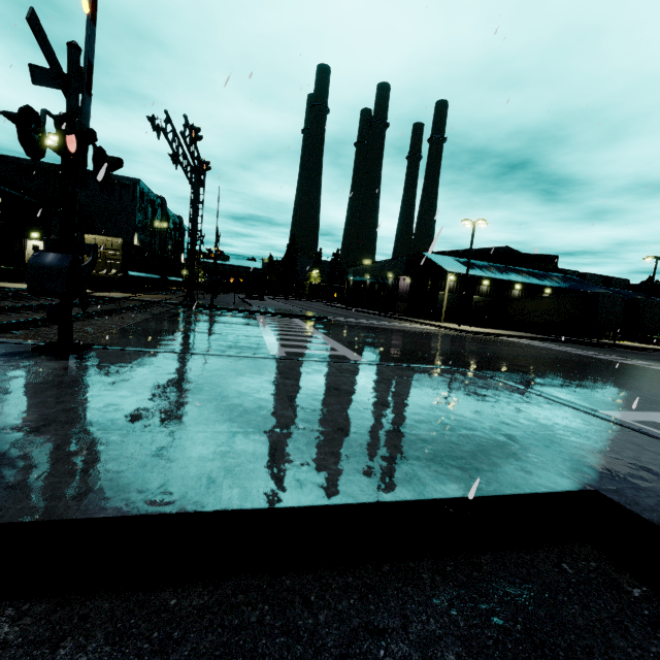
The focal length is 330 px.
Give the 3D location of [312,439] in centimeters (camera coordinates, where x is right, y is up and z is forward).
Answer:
(-17, -113, 339)

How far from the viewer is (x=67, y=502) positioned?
2088mm

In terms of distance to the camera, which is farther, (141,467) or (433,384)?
(433,384)

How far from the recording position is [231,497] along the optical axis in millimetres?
2316

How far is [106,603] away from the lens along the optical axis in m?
1.95

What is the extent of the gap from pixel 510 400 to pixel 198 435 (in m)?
5.22

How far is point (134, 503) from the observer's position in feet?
7.04

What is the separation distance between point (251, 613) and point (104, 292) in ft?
88.0

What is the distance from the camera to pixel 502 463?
332 cm

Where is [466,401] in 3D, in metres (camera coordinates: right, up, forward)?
(2.26, -1.19, 5.47)

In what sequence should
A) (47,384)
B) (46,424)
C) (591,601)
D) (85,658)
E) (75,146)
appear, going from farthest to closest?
1. (75,146)
2. (47,384)
3. (46,424)
4. (591,601)
5. (85,658)

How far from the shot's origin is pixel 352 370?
271 inches

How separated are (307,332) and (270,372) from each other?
30.4 ft

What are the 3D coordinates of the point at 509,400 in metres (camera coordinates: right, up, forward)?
(3.19, -1.25, 5.85)

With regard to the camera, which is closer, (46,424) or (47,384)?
(46,424)

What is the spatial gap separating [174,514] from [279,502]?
0.67 m

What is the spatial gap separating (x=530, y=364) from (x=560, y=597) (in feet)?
39.6

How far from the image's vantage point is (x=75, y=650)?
1.69 m

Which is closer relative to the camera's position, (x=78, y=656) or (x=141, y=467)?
(x=78, y=656)

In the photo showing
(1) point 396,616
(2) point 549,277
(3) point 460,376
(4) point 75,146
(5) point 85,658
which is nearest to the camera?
(5) point 85,658

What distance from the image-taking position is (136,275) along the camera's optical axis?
28797mm

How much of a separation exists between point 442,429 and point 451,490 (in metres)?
1.42

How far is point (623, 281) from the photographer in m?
60.1
